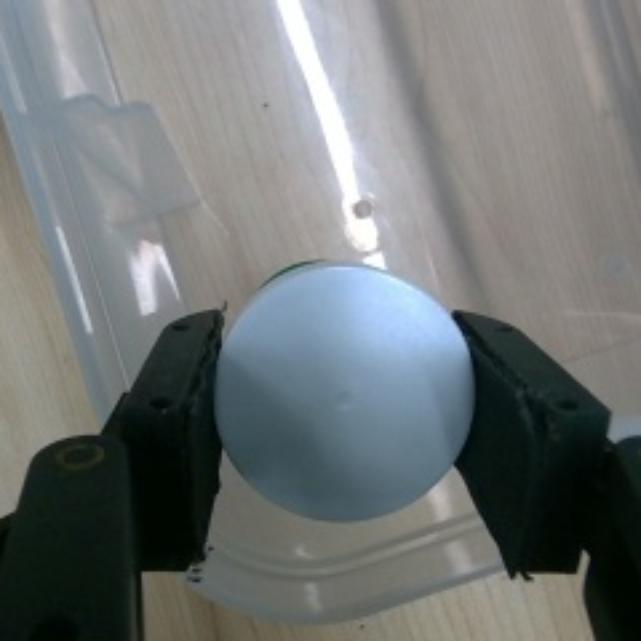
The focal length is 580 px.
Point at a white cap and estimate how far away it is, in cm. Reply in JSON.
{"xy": [345, 372], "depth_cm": 8.5}
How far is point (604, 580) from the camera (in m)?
0.069
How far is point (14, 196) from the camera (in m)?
0.197
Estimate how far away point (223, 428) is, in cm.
8.7
